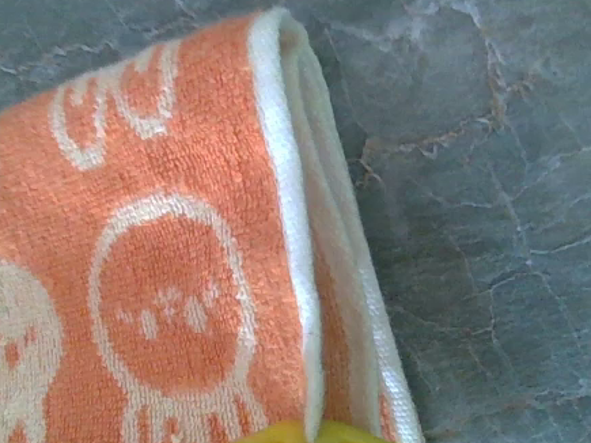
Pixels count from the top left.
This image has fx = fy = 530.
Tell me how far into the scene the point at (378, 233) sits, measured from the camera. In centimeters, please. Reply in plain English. The estimated depth of the point at (378, 233) from the camera is 12.5 cm.
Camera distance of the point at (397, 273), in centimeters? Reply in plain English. Along the camera's viewing axis, the point at (397, 273) is 12.4 cm out.
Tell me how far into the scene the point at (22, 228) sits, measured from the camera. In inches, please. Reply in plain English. The distance from the camera to the point at (22, 228) is 5.2 in.
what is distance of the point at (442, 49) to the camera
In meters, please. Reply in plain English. Along the camera's viewing axis, the point at (442, 49) is 0.116 m out.
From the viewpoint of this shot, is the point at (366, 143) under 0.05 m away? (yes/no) no
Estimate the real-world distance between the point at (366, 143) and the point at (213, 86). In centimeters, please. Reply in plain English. The distance of the point at (366, 143) from the point at (213, 86) is about 3.8 cm.
